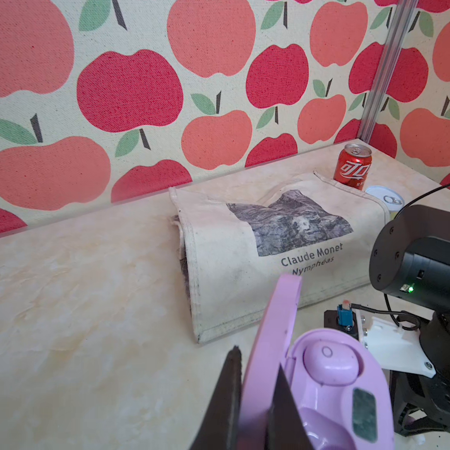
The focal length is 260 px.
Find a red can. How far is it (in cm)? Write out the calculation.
Location: (355, 155)
Edge pixels: (338, 159), (368, 169)
Apparent span = sqrt((368 - 338)**2 + (169 - 159)**2) = 32 px
True span ~ 6.2 cm
Depth = focal length * true span / apparent span = 260 * 6.2 / 32 = 50.4 cm
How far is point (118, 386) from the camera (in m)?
0.30
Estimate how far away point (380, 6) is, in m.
0.68
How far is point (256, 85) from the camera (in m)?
0.62
